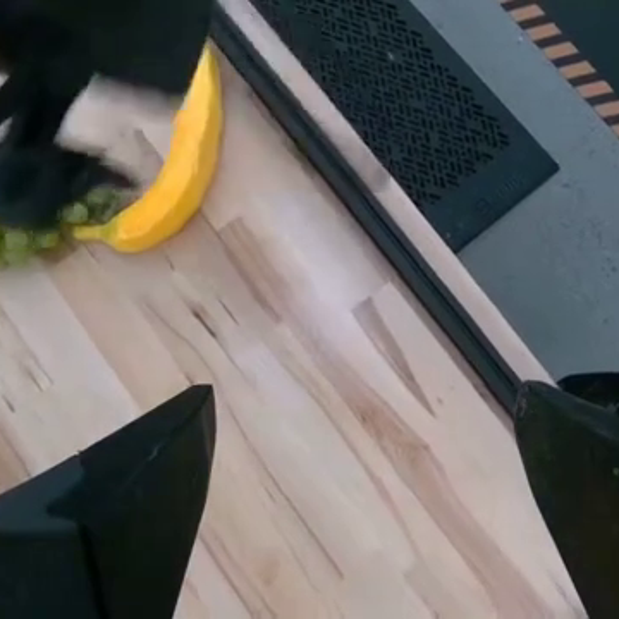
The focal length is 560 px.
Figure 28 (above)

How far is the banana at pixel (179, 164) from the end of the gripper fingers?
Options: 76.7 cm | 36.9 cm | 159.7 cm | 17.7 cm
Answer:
36.9 cm
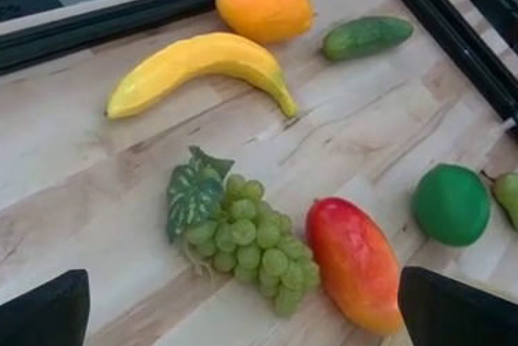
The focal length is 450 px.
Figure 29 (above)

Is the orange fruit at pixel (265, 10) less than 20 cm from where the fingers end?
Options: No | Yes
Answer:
No
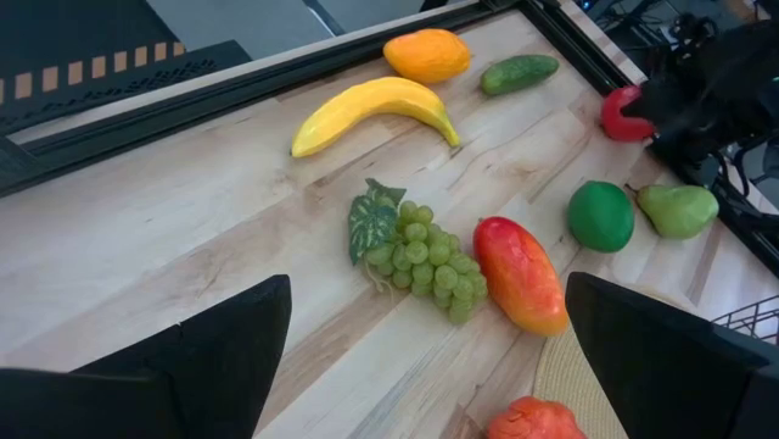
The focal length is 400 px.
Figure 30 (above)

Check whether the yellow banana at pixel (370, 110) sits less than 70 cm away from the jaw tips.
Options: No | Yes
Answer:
Yes
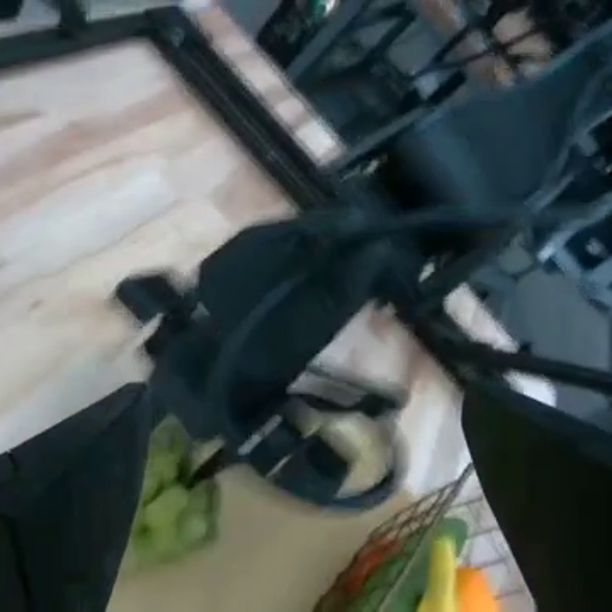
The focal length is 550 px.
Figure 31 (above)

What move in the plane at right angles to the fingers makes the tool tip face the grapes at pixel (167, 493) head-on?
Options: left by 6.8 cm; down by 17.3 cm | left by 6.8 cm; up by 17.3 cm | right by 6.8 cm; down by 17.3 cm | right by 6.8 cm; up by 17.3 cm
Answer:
left by 6.8 cm; down by 17.3 cm
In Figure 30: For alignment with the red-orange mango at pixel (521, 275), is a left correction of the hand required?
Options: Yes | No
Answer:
No
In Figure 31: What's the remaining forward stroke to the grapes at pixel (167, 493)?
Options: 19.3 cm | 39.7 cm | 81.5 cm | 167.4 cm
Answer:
19.3 cm
